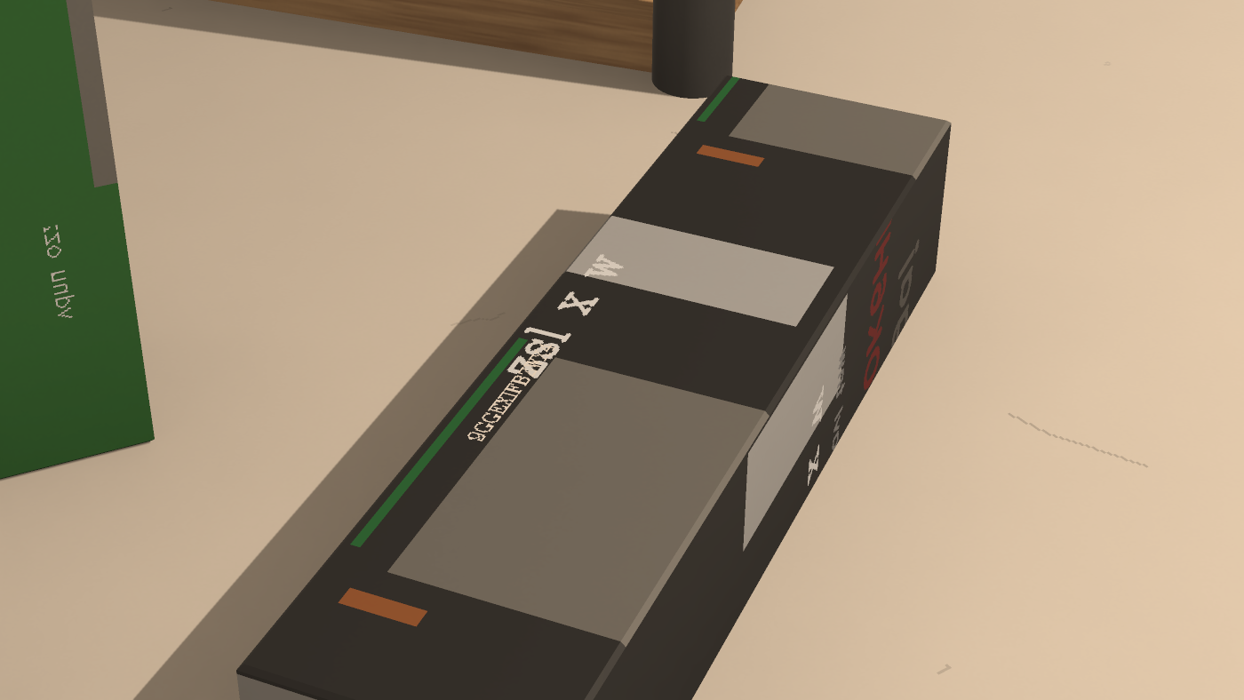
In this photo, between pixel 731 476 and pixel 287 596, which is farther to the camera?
pixel 287 596

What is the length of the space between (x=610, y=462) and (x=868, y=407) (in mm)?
89

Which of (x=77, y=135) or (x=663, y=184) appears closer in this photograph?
(x=77, y=135)

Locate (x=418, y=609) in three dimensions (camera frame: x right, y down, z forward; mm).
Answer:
(-29, 37, 317)

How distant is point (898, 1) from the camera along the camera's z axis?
56.1 centimetres

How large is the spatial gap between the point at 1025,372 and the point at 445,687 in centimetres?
16.7

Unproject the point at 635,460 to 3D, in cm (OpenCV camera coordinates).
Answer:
(0.2, 1.7, 34.6)

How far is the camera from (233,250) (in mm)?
463

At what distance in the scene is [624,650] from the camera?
31.2 centimetres

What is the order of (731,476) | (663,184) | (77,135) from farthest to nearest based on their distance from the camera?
(663,184)
(77,135)
(731,476)

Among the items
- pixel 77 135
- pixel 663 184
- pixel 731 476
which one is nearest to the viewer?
pixel 731 476

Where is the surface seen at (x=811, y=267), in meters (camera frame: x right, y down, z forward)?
(0.034, -0.015, 0.392)

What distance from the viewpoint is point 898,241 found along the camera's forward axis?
417 mm

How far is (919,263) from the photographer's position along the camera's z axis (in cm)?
43.9

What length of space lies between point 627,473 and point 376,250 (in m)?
0.137

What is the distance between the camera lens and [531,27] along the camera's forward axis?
0.533 meters

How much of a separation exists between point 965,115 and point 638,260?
148 mm

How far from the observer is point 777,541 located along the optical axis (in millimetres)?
382

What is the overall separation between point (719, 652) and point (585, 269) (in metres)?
0.073

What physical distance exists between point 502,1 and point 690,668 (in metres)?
0.231

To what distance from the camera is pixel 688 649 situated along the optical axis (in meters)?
0.344

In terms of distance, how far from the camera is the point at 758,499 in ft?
1.191
